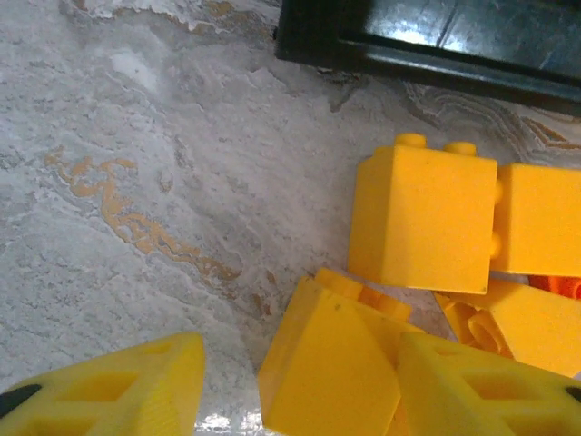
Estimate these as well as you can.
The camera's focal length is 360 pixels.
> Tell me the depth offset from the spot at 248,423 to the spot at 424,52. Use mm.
approximately -21 millimeters
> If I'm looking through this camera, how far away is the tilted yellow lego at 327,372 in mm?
approximately 92 millimeters
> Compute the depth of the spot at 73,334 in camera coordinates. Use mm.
approximately 111 millimeters
